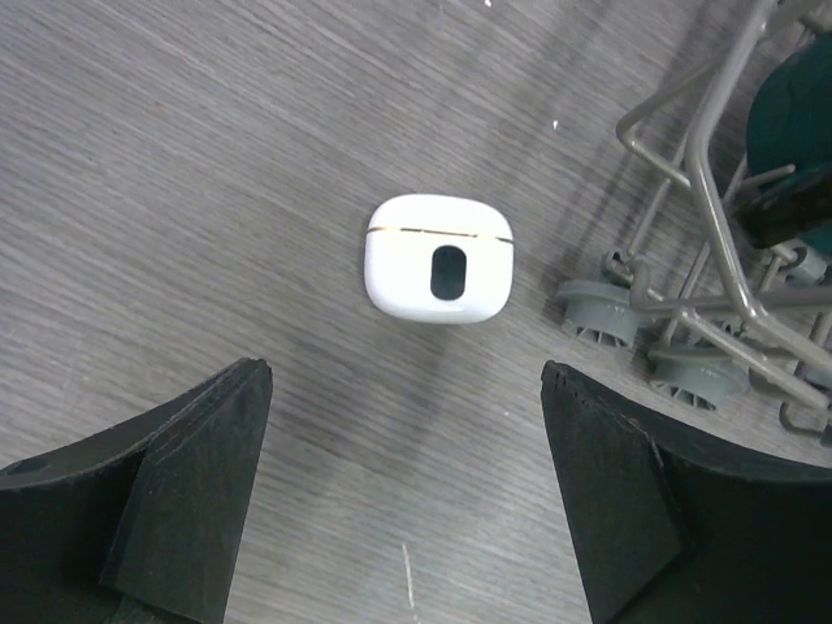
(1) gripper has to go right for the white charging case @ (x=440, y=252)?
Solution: Yes
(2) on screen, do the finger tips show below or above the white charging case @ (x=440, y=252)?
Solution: In the shot, the finger tips are below the white charging case @ (x=440, y=252).
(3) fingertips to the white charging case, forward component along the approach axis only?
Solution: 43 mm from the fingertips.
